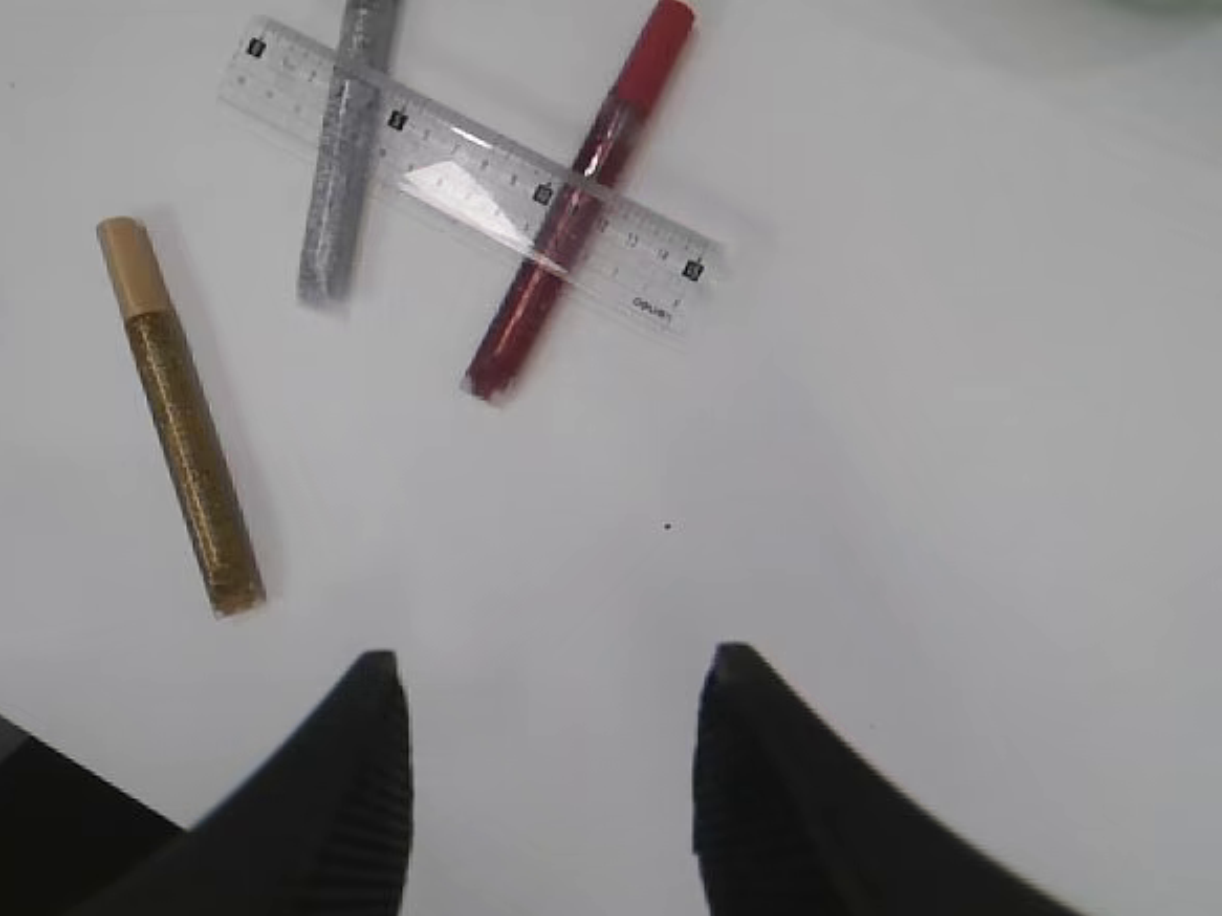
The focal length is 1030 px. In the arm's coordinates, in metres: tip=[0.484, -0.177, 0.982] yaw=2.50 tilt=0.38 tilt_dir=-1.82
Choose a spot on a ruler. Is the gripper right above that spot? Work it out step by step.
Ruler: pixel (646, 265)
Spot straight below the gripper: (632, 498)
Offset right in the picture: about 0.004 m
Offset up in the picture: about 0.069 m
Picture right, in the arm's axes = (cos(yaw), sin(yaw)) = (cos(2.50), sin(2.50)) = (-0.801, 0.598)
Picture up, in the arm's axes = (-sin(yaw), cos(yaw)) = (-0.598, -0.801)
Move = offset right * picture right + offset up * picture up = 0.004 * (-0.801, 0.598) + 0.069 * (-0.598, -0.801) = (-0.044, -0.053) m
Target = tip + move = (0.484, -0.177) + (-0.044, -0.053) = (0.440, -0.230) m
Distance to move = sqrt((-0.044)^2 + (-0.053)^2) = 0.069 m
Lined up (within 0.02 m)? 0.069 >= 0.02, so no
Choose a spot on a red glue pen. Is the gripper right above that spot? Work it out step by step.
Red glue pen: pixel (512, 338)
Spot straight below the gripper: (632, 498)
Offset right in the picture: about -0.035 m
Offset up in the picture: about 0.049 m
Picture right, in the arm's axes = (cos(yaw), sin(yaw)) = (cos(2.50), sin(2.50)) = (-0.801, 0.598)
Picture up, in the arm's axes = (-sin(yaw), cos(yaw)) = (-0.598, -0.801)
Move = offset right * picture right + offset up * picture up = -0.035 * (-0.801, 0.598) + 0.049 * (-0.598, -0.801) = (-0.001, -0.060) m
Target = tip + move = (0.484, -0.177) + (-0.001, -0.060) = (0.483, -0.237) m
Distance to move = sqrt((-0.001)^2 + (-0.060)^2) = 0.060 m
Lined up (within 0.02 m)? 0.060 >= 0.02, so no
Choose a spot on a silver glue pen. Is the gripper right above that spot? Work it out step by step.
Silver glue pen: pixel (344, 170)
Spot straight below the gripper: (632, 498)
Offset right in the picture: about -0.087 m
Offset up in the picture: about 0.100 m
Picture right, in the arm's axes = (cos(yaw), sin(yaw)) = (cos(2.50), sin(2.50)) = (-0.801, 0.598)
Picture up, in the arm's axes = (-sin(yaw), cos(yaw)) = (-0.598, -0.801)
Move = offset right * picture right + offset up * picture up = -0.087 * (-0.801, 0.598) + 0.100 * (-0.598, -0.801) = (0.010, -0.132) m
Target = tip + move = (0.484, -0.177) + (0.010, -0.132) = (0.494, -0.309) m
Distance to move = sqrt(0.010^2 + (-0.132)^2) = 0.132 m
Lined up (within 0.02 m)? 0.132 >= 0.02, so no
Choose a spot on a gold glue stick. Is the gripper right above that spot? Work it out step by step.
Gold glue stick: pixel (166, 369)
Spot straight below the gripper: (632, 498)
Offset right in the picture: about -0.146 m
Offset up in the picture: about 0.040 m
Picture right, in the arm's axes = (cos(yaw), sin(yaw)) = (cos(2.50), sin(2.50)) = (-0.801, 0.598)
Picture up, in the arm's axes = (-sin(yaw), cos(yaw)) = (-0.598, -0.801)
Move = offset right * picture right + offset up * picture up = -0.146 * (-0.801, 0.598) + 0.040 * (-0.598, -0.801) = (0.093, -0.119) m
Target = tip + move = (0.484, -0.177) + (0.093, -0.119) = (0.577, -0.296) m
Distance to move = sqrt(0.093^2 + (-0.119)^2) = 0.151 m
Lined up (within 0.02 m)? 0.151 >= 0.02, so no
